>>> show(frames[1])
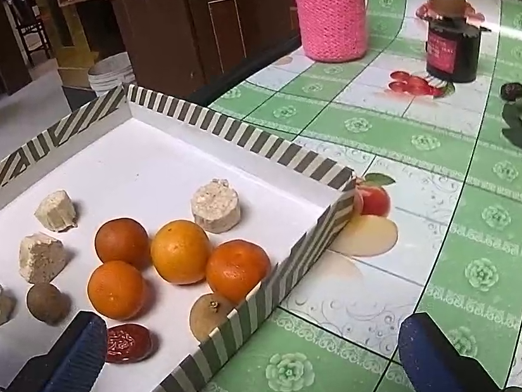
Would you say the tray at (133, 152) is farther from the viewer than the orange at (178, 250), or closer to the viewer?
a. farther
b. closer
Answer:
a
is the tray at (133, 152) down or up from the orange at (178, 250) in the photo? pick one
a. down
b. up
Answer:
b
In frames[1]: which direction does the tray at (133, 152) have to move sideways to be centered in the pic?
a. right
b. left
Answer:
a
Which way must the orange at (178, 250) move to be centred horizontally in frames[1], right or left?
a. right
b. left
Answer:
a
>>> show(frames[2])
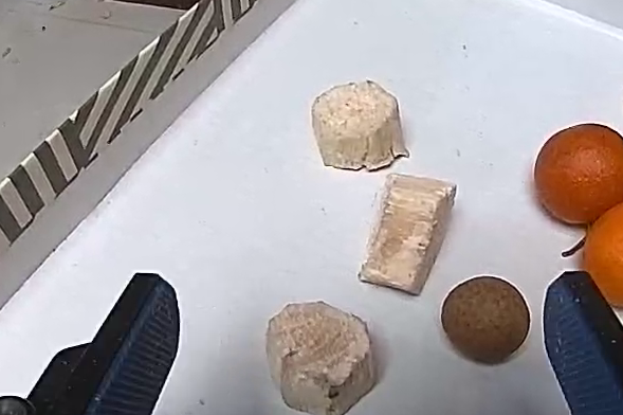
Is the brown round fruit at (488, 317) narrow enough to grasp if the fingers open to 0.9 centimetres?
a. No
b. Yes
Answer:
a
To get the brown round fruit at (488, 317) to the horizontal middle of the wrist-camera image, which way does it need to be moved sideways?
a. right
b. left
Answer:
b
